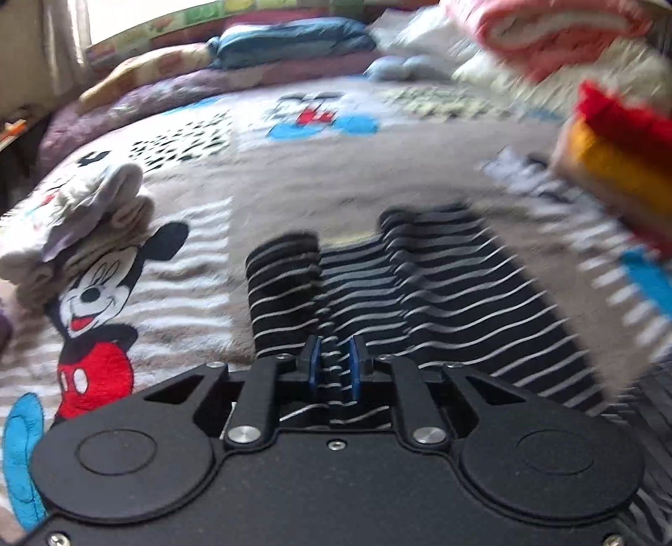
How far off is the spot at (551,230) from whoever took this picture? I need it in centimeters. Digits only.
25.4
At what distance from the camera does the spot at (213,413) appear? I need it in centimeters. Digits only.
7.4
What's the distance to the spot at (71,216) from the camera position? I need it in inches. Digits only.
9.8
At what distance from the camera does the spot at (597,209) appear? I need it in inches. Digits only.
11.0
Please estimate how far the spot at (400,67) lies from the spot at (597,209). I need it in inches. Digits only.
28.0
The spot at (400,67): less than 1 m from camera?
yes
